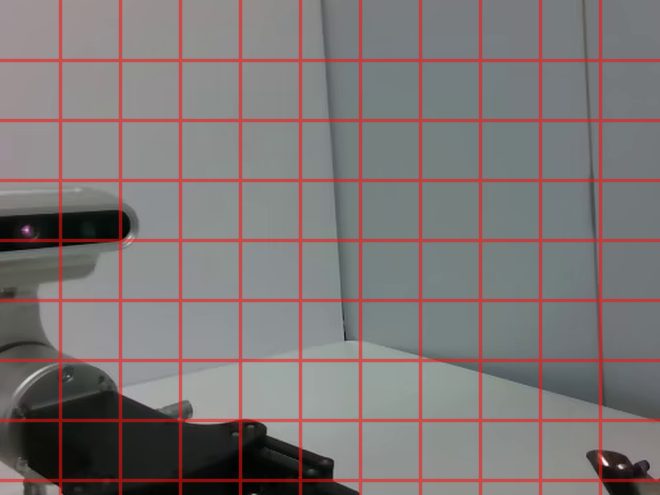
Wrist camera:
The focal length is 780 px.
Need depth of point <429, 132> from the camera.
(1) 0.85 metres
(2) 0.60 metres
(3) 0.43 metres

1

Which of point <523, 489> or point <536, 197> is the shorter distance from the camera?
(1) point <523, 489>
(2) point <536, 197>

1

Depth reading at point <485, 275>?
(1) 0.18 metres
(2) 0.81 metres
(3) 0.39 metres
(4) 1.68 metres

2

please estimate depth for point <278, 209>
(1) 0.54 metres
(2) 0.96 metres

2

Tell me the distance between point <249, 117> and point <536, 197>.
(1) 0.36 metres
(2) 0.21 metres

1

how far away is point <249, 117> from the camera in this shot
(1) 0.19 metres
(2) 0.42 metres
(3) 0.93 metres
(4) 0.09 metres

3

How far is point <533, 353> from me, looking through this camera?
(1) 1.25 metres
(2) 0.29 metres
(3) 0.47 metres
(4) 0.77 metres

4

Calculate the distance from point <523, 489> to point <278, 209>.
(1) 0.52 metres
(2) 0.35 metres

1

